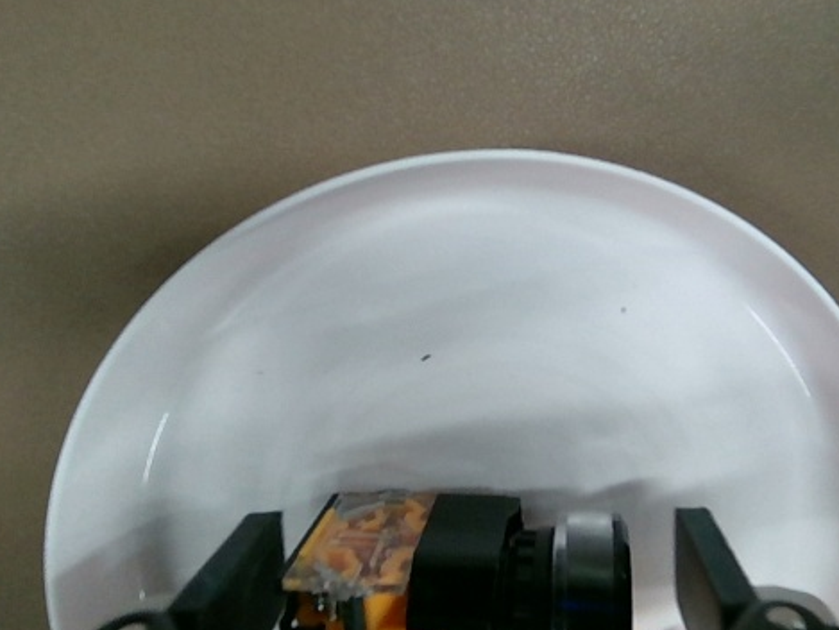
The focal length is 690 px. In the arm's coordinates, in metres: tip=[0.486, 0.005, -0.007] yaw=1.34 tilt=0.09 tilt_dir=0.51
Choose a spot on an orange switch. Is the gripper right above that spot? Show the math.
Orange switch: pixel (458, 593)
Going straight down, the gripper lands at: (478, 525)
Gap right in the picture ≈ -0.004 m
Gap up in the picture ≈ 0.006 m (measured parallel to the ground, though from here the point appears below the landing spot)
Picture right, in the arm's axes = (cos(yaw), sin(yaw)) = (cos(1.34), sin(1.34)) = (0.229, 0.973)
Picture up, in the arm's axes = (-sin(yaw), cos(yaw)) = (-0.973, 0.229)
Move = gap right × picture right + gap up × picture up = -0.004 × (0.229, 0.973) + 0.006 × (-0.973, 0.229) = (-0.007, -0.003) m
New position = tip + move = (0.486, 0.005) + (-0.007, -0.003) = (0.479, 0.002) m
Length of the move = √((-0.007)² + (-0.003)²) = 0.008 m
Lined up (within 0.02 m)? 0.008 < 0.02, so yes
